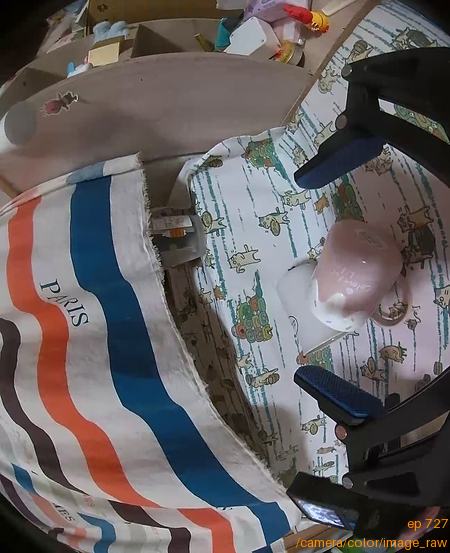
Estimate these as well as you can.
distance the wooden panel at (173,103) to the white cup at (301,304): 31.3 cm.
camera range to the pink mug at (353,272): 15.6 cm.
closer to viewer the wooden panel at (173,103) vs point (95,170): The wooden panel at (173,103).
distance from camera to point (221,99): 21.3 cm.
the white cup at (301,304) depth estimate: 26.1 cm.
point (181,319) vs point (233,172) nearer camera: Point (233,172).
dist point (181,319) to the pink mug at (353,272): 37.9 cm.
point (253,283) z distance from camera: 33.2 cm.
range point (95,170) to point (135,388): 31.0 cm.
